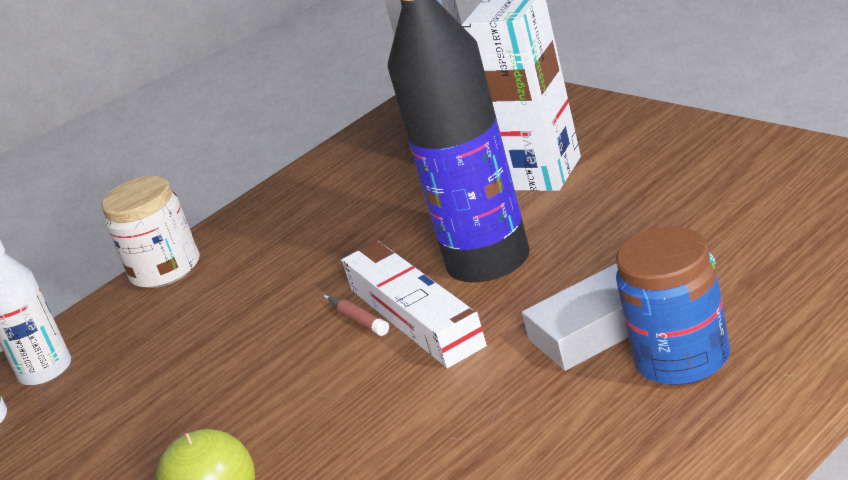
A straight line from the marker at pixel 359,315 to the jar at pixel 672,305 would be 1.2 ft long.
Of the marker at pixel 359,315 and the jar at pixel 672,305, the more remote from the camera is the marker.
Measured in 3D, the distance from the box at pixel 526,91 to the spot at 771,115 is 4.8 ft.
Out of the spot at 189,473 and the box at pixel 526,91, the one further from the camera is the box at pixel 526,91.
